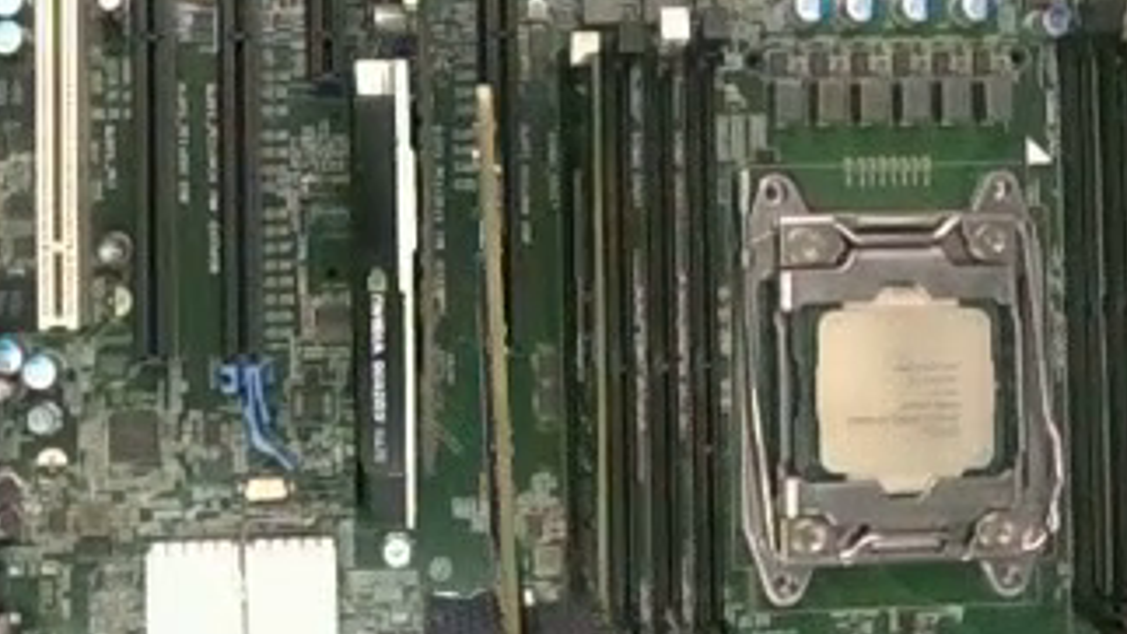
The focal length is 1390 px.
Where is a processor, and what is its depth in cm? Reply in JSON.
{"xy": [908, 390], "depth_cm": 32.9}
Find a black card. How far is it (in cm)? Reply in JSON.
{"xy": [379, 285], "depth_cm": 26.1}
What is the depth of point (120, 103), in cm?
32.7
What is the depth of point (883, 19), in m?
0.339
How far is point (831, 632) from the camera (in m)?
0.333
